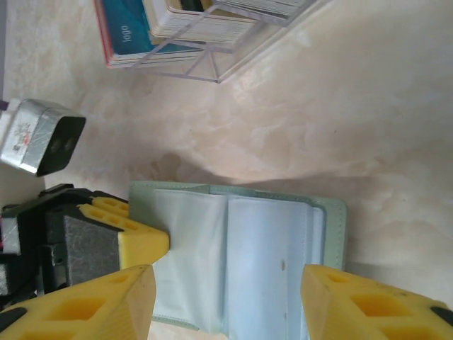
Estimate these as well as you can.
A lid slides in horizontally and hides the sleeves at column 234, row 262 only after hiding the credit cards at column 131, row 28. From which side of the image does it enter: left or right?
left
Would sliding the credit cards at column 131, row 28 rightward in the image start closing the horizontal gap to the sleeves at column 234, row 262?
yes
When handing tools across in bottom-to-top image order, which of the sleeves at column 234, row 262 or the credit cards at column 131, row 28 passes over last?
the credit cards
